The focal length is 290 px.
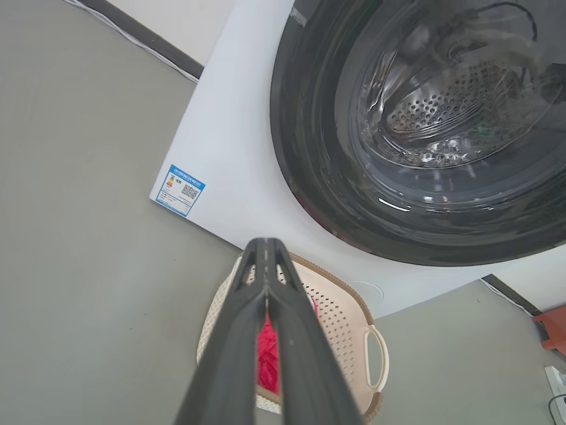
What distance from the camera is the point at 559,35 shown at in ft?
1.04

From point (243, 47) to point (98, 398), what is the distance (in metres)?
0.51

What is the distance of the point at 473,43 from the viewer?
0.34 m

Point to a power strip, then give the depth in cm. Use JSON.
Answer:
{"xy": [562, 383], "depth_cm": 120.0}

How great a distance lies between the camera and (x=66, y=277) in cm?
43.4

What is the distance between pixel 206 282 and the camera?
57.0 cm

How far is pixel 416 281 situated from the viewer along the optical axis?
593mm

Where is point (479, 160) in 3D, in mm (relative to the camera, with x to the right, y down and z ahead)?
(294, -77, 446)

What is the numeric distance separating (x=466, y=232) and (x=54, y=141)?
76.7cm

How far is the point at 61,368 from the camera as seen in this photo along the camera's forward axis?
0.37 meters

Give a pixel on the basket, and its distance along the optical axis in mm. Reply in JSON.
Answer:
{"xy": [341, 301], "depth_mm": 572}

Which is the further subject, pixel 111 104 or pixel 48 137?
pixel 111 104

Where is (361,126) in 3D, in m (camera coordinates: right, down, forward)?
(0.105, -0.117, 0.403)

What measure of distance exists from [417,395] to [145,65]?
1150 mm

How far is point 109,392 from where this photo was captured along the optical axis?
15.12 inches

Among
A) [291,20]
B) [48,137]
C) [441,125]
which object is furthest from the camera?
[48,137]

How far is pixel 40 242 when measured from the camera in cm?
44.0

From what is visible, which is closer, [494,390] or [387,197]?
[387,197]

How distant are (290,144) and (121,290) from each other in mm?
368
